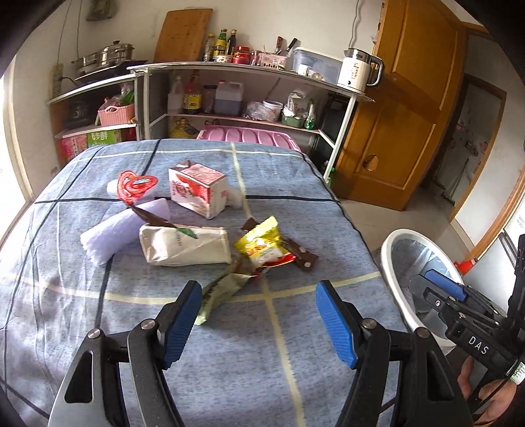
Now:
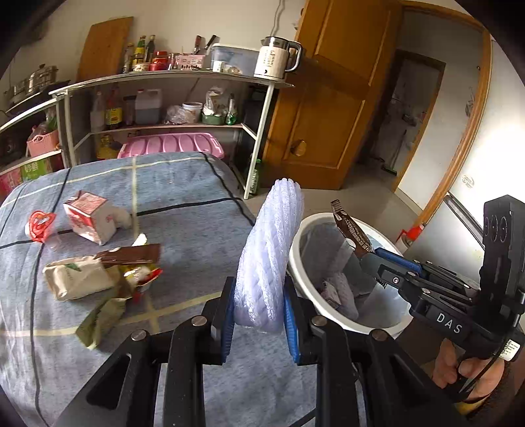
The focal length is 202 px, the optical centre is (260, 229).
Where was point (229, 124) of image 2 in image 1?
[307, 128]
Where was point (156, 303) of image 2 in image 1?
[272, 285]
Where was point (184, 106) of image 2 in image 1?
[265, 103]
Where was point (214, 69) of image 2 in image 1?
[299, 72]
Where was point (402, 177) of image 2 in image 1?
[459, 208]
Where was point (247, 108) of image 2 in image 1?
[325, 115]
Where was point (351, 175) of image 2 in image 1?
[413, 198]
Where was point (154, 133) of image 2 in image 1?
[232, 125]
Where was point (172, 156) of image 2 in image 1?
[272, 149]
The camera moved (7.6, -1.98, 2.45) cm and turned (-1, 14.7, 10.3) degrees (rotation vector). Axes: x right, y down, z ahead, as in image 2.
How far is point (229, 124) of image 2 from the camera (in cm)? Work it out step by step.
In image 1: (307, 128)
Lens distortion: too large to triangulate
Depth by eye: about 113.0 cm
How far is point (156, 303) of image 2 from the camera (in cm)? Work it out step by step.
In image 1: (272, 285)
Lens distortion: too large to triangulate
Depth by eye: about 17.5 cm
